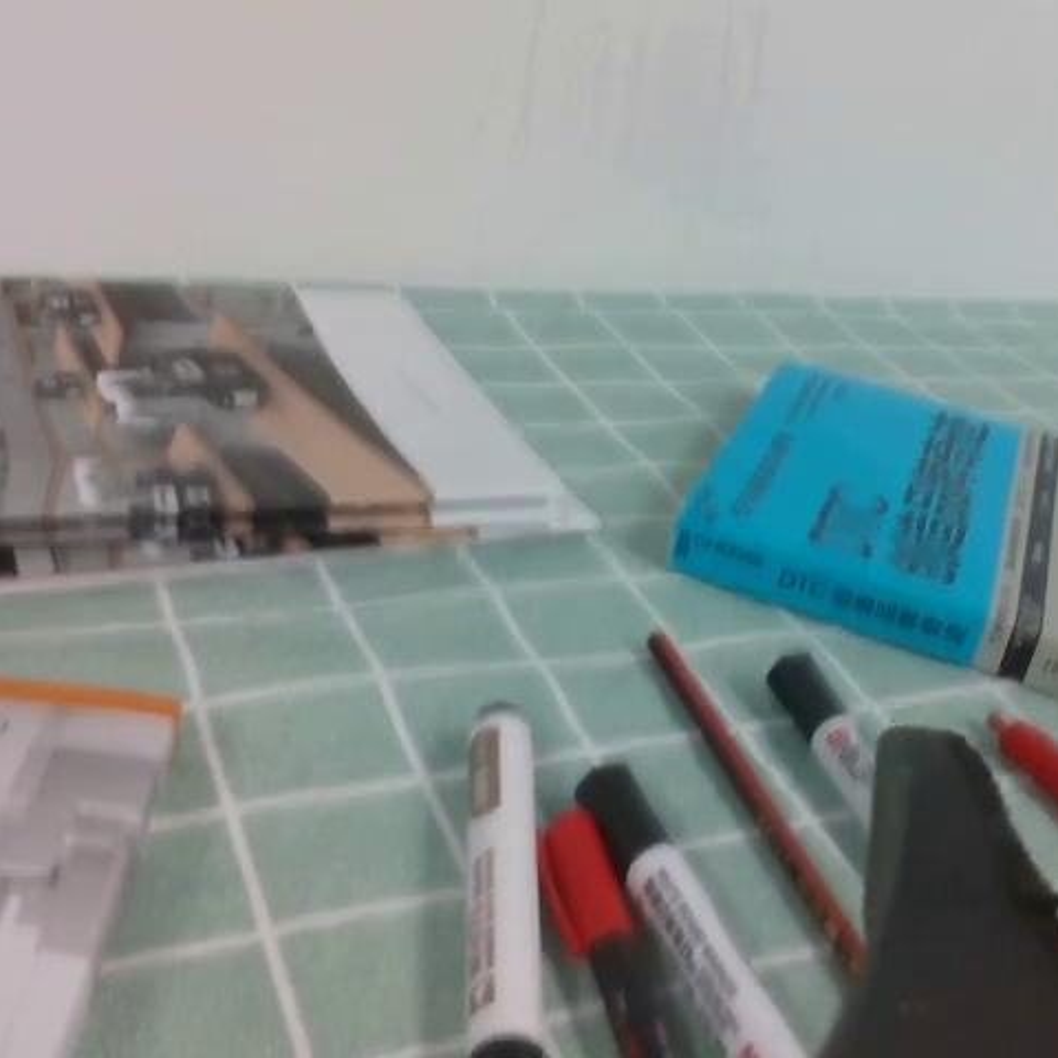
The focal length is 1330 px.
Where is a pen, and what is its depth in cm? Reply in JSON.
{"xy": [741, 1015], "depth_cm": 25.4}
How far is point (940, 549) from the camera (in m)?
0.419
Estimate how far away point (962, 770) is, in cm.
10.0
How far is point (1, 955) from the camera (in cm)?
24.7
